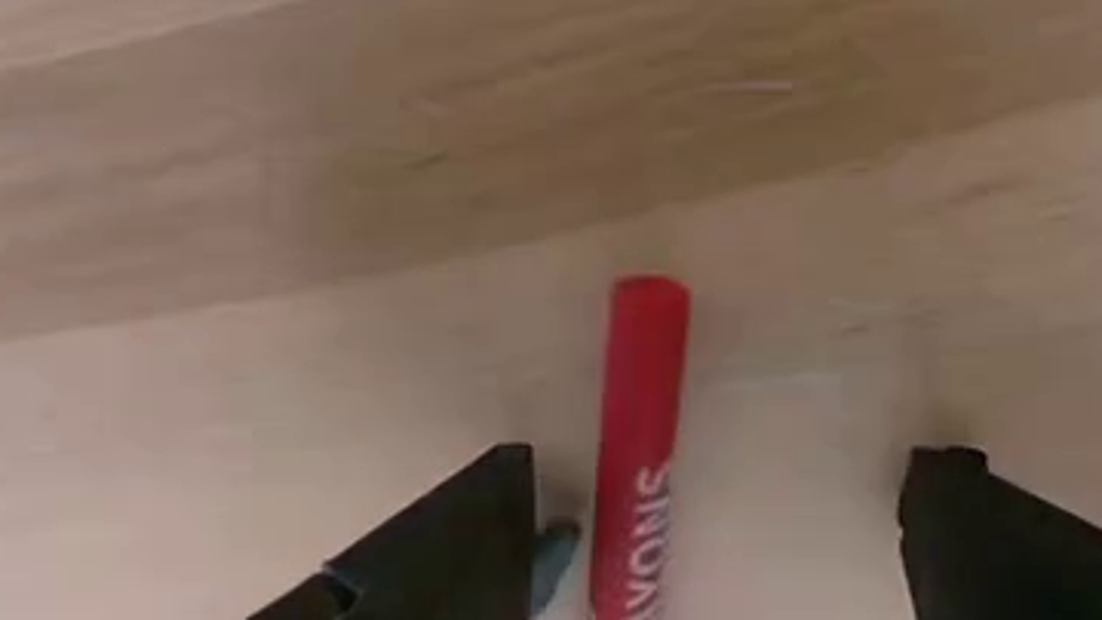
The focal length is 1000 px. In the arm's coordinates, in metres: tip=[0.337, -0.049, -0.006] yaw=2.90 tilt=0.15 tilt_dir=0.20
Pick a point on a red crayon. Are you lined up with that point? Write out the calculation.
Red crayon: pixel (636, 554)
Where the gripper would land: (731, 483)
Error right in the picture: about -0.010 m
Error up in the picture: about -0.008 m
Picture right, in the arm's axes = (cos(yaw), sin(yaw)) = (cos(2.90), sin(2.90)) = (-0.971, 0.239)
Picture up, in the arm's axes = (-sin(yaw), cos(yaw)) = (-0.239, -0.971)
Move = error right * picture right + error up * picture up = -0.010 * (-0.971, 0.239) + (-0.008) * (-0.239, -0.971) = (0.012, 0.005) m
New position = tip + move = (0.337, -0.049) + (0.012, 0.005) = (0.349, -0.044) m
Distance to move = sqrt(0.012^2 + 0.005^2) = 0.013 m
Lined up (within 0.02 m)? 0.013 < 0.02, so yes
